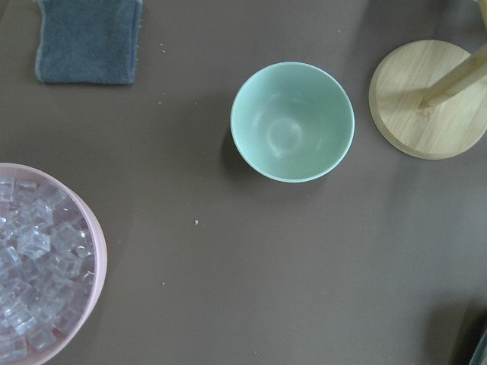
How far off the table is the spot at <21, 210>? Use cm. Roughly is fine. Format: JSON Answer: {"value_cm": 5}
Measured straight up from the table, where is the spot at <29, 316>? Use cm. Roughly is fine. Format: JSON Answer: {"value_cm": 5}
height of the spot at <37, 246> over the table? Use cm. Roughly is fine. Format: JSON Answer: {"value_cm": 5}
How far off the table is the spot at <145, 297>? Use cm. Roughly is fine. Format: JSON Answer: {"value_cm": 0}
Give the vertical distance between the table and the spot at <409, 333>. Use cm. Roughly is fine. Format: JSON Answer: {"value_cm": 0}
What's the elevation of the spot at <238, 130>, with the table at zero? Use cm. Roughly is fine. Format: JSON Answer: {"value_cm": 5}
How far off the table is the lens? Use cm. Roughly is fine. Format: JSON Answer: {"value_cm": 43}
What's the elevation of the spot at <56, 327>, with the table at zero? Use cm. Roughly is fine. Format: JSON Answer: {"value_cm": 5}
